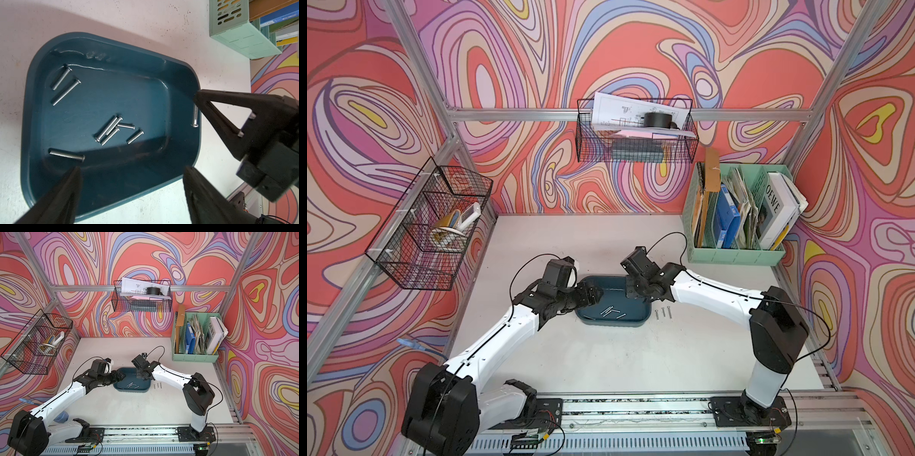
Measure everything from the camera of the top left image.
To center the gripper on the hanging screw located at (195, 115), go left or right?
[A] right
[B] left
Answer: A
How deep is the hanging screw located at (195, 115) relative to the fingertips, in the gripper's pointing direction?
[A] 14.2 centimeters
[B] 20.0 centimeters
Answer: A
